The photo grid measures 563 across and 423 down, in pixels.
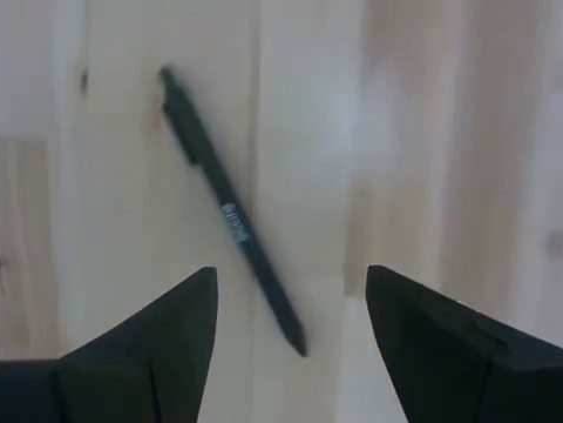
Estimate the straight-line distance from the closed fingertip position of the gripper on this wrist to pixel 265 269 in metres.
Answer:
0.066

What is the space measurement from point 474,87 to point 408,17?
0.043 meters

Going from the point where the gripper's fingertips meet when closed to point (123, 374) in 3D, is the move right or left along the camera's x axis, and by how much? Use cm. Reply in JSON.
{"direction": "left", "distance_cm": 2.4}

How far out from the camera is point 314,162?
0.572 ft

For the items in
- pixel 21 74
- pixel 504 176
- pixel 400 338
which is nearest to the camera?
pixel 400 338

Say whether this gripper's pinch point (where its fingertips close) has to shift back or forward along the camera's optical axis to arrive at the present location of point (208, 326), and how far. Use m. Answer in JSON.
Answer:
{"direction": "back", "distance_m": 0.019}

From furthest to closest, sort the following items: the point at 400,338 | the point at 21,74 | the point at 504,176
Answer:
the point at 504,176 > the point at 21,74 > the point at 400,338

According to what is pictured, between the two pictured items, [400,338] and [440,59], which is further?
[440,59]

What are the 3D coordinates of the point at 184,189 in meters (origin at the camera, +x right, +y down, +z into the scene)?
(-0.044, -0.010, 0.171)

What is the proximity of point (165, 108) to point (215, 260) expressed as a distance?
0.235ft

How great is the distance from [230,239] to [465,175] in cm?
11.2

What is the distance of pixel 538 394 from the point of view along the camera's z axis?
0.052 m

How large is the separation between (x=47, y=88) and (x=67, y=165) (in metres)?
0.034

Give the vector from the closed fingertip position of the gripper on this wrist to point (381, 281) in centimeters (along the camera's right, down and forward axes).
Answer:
(2.1, -0.2, -1.4)

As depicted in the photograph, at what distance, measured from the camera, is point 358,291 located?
18.3 centimetres

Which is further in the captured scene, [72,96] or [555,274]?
[555,274]

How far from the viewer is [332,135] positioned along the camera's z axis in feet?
0.569

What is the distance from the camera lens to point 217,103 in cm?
16.8

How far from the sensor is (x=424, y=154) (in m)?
0.178

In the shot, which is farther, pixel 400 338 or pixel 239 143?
pixel 239 143

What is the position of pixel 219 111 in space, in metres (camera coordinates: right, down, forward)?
(-0.028, -0.045, 0.168)

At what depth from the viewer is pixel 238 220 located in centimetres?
16.8

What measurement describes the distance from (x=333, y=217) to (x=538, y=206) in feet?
0.319

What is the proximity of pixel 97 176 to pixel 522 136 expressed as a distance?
0.195 metres

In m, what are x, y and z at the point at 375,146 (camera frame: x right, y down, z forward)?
(0.042, -0.030, 0.176)

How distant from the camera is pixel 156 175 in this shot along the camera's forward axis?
0.169 metres

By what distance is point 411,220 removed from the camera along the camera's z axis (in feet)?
0.594
